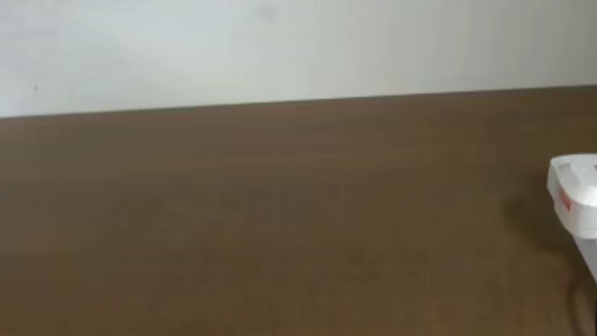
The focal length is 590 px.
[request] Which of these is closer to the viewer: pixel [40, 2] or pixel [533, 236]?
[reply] Pixel [40, 2] and pixel [533, 236] differ in depth, and the closer of them is pixel [533, 236].
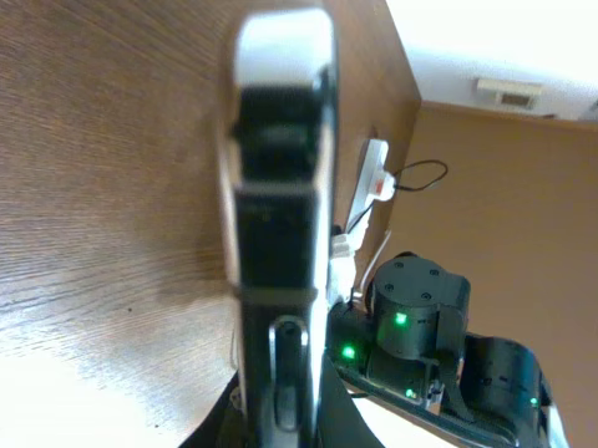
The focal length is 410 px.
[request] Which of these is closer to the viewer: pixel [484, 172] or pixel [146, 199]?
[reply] Pixel [484, 172] and pixel [146, 199] differ in depth, and the closer of them is pixel [146, 199].
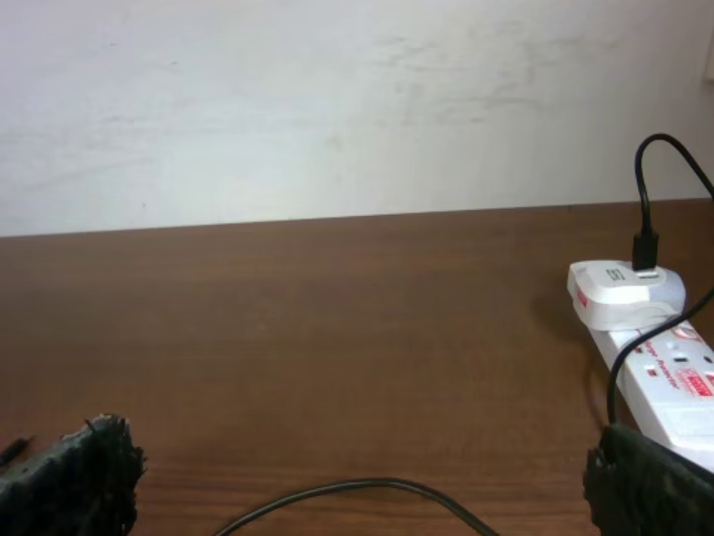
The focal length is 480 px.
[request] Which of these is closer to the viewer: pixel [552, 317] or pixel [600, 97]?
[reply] Pixel [552, 317] and pixel [600, 97] differ in depth, and the closer of them is pixel [552, 317].
